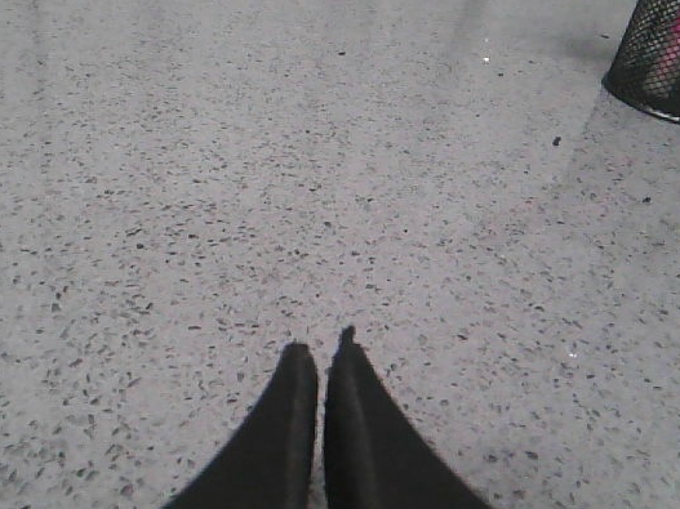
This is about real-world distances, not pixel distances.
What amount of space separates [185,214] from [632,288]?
162 mm

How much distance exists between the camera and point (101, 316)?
0.596ft

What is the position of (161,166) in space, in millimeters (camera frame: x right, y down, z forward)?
(-70, -34, 245)

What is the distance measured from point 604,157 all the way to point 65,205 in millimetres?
245

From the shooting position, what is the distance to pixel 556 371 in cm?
19.4

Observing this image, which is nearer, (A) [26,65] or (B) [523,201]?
(B) [523,201]

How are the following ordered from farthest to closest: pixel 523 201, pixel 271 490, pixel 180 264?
1. pixel 523 201
2. pixel 180 264
3. pixel 271 490

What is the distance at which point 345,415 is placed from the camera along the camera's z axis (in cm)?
8.9

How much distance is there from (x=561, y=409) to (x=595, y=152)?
176 millimetres

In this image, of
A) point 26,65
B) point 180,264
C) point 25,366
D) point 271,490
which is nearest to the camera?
point 271,490

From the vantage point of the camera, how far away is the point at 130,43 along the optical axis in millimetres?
334

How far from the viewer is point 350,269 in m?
0.215

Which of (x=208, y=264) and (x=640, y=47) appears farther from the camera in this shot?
(x=640, y=47)

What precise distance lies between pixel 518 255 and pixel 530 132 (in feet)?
0.366

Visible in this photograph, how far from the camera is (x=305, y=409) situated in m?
0.090

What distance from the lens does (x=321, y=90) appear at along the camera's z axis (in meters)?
0.325

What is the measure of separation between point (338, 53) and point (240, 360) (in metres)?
0.244

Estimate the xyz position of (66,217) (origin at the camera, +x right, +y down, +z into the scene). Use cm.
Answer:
(-9.2, -1.3, 21.3)

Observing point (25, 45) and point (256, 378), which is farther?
point (25, 45)

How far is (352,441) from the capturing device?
83mm

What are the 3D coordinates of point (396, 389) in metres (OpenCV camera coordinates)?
(0.016, 0.037, 0.179)

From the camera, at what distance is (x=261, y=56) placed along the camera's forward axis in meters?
0.348

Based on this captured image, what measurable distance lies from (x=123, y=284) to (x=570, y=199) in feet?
0.616
